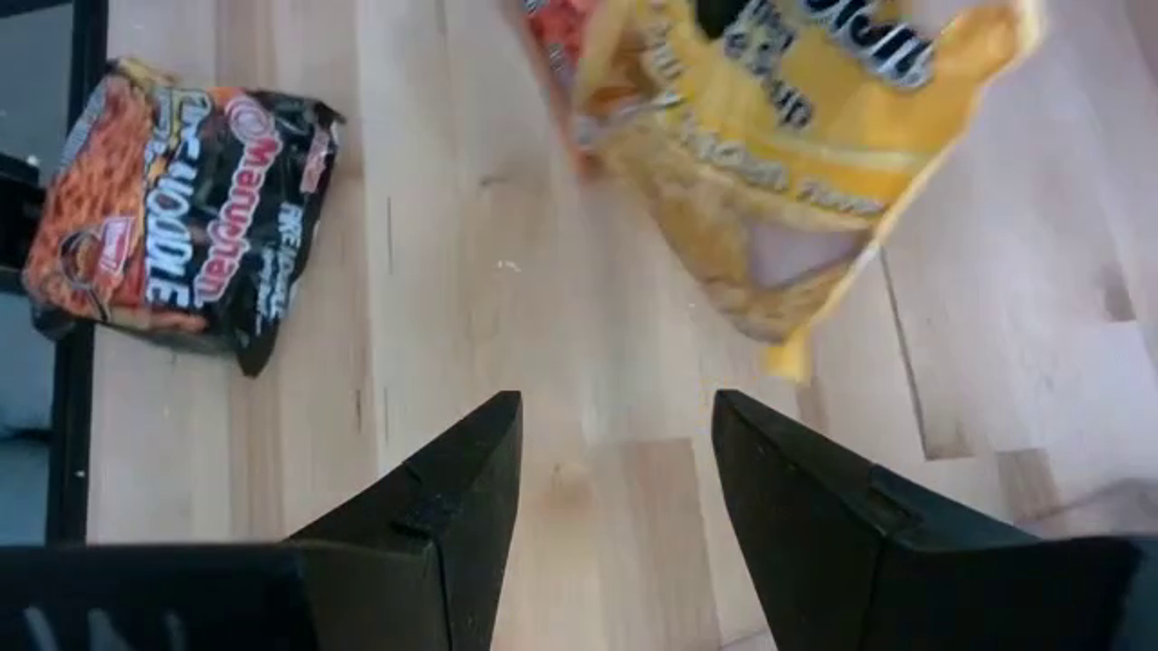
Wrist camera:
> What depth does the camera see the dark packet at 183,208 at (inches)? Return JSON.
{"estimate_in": 9.9}
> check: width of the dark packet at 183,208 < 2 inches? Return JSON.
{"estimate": false}
